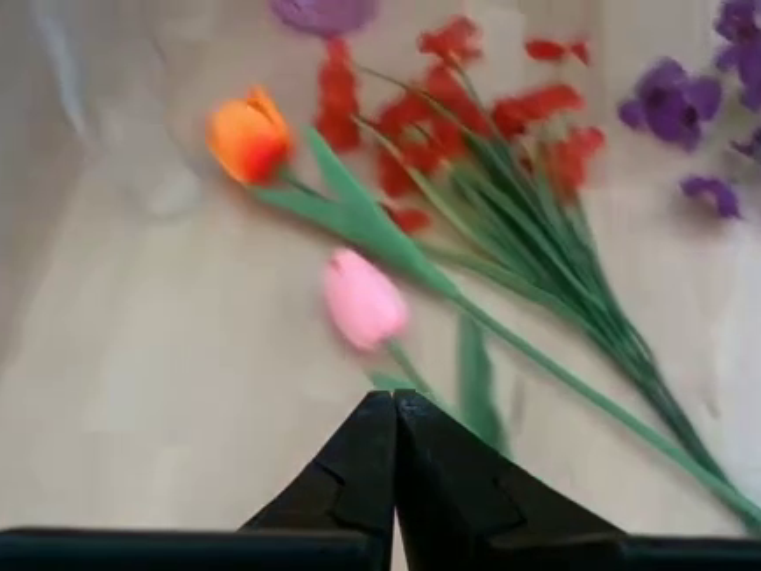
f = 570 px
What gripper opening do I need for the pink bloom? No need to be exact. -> Roughly 1 in.
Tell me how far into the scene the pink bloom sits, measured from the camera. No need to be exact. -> Roughly 10 in.
